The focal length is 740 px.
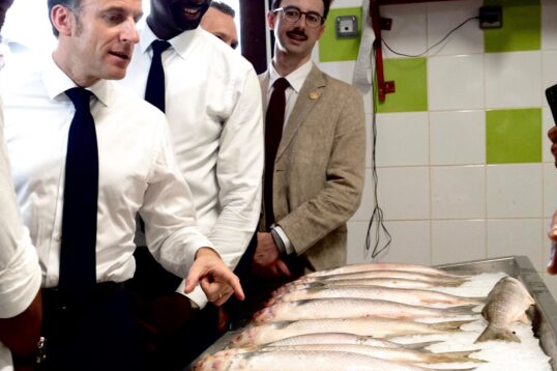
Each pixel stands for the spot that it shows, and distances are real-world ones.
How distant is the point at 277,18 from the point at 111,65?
4.96ft

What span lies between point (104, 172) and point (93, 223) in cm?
19

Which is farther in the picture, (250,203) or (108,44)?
(250,203)

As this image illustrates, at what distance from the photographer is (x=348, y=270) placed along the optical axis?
8.98 ft

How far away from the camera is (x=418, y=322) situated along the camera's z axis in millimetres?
2032

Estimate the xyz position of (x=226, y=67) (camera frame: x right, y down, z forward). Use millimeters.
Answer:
(-207, -465, 2939)

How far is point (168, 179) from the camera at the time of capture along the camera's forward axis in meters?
2.38

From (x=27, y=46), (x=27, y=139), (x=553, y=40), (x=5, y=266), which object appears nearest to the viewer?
(x=5, y=266)

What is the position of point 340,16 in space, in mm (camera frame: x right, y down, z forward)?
(387, -1061, 4658)

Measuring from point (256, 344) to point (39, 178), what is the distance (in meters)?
0.77

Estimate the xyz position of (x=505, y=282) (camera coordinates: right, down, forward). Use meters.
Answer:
(0.69, 0.29, 2.22)

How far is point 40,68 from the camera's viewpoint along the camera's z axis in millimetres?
2271

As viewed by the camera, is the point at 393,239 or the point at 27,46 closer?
the point at 27,46

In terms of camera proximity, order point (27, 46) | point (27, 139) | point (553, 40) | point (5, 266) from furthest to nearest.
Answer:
point (553, 40), point (27, 46), point (27, 139), point (5, 266)

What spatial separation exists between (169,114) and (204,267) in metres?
0.88

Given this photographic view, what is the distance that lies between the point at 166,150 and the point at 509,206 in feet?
9.17

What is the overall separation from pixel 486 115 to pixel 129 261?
9.73ft

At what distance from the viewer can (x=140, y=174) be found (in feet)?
7.37

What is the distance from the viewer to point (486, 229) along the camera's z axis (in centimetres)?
454

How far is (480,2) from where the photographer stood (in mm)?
4467

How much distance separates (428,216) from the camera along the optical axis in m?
4.60

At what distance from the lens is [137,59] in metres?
2.90

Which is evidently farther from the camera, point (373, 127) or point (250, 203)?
point (373, 127)
